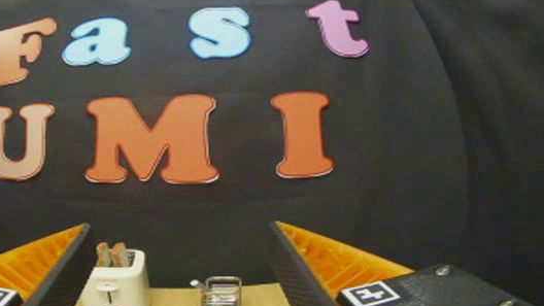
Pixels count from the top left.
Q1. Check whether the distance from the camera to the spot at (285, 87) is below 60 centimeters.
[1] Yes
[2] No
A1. [2]

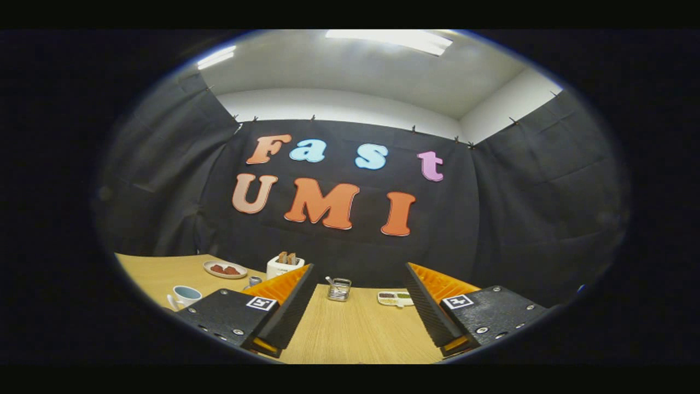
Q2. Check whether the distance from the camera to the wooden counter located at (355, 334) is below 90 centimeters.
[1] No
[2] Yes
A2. [2]

